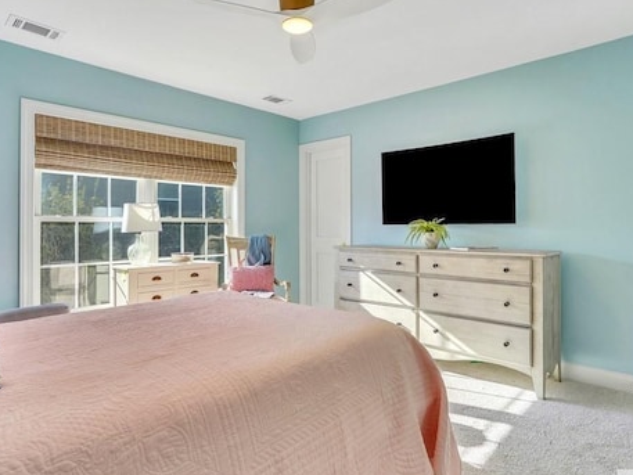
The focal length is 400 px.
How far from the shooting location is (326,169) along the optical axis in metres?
4.98

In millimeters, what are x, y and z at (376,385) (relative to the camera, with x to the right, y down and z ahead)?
(220, 546, 1471)

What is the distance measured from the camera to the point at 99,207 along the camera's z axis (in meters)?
3.57

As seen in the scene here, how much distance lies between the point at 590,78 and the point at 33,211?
14.7ft

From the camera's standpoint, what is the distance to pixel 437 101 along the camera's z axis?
3.94 m

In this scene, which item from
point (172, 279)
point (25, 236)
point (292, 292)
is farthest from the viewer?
point (292, 292)

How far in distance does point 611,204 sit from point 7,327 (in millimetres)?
3808

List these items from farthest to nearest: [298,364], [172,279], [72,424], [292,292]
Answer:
[292,292], [172,279], [298,364], [72,424]

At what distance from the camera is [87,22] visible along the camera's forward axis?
2656mm

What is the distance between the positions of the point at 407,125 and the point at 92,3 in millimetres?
2924

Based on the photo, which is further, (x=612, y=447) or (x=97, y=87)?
(x=97, y=87)

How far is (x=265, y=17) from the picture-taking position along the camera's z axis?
2.35 metres

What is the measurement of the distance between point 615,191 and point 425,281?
1.55 m

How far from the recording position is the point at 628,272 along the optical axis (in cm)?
293

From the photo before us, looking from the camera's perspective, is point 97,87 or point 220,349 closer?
point 220,349

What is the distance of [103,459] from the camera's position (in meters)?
0.82

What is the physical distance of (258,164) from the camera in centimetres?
470

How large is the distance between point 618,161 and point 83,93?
4.28 m

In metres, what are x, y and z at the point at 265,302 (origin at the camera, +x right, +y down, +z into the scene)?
(-0.29, 0.36, 2.23)

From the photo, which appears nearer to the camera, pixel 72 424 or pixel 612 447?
pixel 72 424

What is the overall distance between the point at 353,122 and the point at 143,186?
2.41 metres

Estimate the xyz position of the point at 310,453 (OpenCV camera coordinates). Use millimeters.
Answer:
(-16, 628, 1163)

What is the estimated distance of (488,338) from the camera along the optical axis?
10.0 ft
